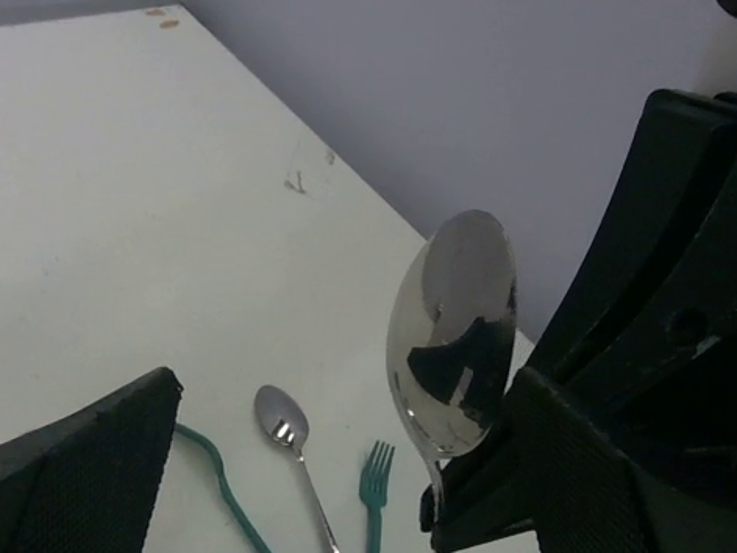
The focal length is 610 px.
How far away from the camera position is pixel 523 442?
0.115 metres

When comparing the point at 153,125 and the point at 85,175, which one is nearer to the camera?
the point at 85,175

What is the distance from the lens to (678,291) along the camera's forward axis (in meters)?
0.134

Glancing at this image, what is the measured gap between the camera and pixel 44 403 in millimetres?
358

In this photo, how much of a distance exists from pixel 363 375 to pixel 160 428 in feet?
1.242

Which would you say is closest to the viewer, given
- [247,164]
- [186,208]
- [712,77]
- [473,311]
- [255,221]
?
[473,311]

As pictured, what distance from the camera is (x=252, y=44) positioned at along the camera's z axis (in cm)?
74.1

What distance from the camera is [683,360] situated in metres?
0.131

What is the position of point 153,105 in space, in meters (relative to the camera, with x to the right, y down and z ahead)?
(-0.200, -0.159, 0.575)

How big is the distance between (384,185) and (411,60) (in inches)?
5.70

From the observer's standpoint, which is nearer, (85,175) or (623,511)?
(623,511)

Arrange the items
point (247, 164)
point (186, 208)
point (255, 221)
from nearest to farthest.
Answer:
point (186, 208) → point (255, 221) → point (247, 164)

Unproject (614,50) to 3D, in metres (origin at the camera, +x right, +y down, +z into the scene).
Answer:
(0.230, -0.211, 0.577)

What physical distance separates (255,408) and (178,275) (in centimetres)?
12.1

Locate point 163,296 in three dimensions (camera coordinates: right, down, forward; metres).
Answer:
(-0.152, 0.015, 0.451)

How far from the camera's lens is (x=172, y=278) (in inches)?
18.32

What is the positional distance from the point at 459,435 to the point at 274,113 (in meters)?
0.593

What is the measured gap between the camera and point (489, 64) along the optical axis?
2.070 feet

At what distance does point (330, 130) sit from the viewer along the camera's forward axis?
73.9 centimetres

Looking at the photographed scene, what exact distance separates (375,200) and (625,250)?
0.540m

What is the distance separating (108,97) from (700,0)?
1.721 feet

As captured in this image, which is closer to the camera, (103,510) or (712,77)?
(103,510)

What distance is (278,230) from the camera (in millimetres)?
564
